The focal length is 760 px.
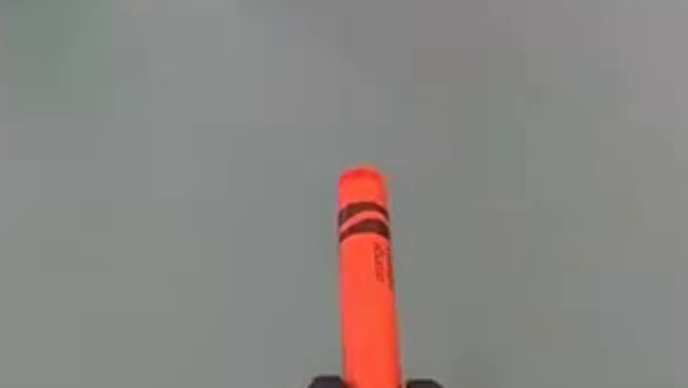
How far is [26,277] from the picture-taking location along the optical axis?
224mm

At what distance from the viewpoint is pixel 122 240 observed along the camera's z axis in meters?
0.229

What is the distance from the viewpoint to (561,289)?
0.692ft

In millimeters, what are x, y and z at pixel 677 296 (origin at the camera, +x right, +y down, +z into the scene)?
(91, 28, 208)

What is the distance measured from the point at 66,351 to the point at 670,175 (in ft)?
0.606

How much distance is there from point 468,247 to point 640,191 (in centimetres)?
5.5

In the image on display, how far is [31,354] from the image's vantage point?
207 millimetres

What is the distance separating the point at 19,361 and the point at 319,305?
0.087 metres

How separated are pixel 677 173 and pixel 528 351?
7.6 cm

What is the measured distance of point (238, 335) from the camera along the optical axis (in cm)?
20.5

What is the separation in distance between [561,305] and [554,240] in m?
0.021

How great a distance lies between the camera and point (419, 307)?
0.209 metres

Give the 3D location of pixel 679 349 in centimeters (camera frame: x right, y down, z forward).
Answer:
(8.8, 4.1, 19.8)

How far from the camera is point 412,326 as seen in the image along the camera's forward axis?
0.206 metres

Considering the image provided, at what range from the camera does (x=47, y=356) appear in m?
0.206

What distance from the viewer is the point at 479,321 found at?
20.6cm

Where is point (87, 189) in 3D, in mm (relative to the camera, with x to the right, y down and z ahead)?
(-84, -1, 243)
